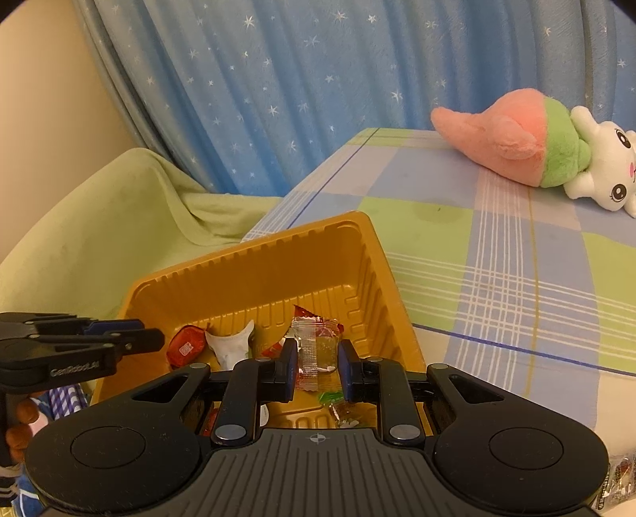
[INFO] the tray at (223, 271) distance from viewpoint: 0.288 m
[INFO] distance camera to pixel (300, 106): 0.685 m
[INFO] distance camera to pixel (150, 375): 0.265 m
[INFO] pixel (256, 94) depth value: 0.680 m
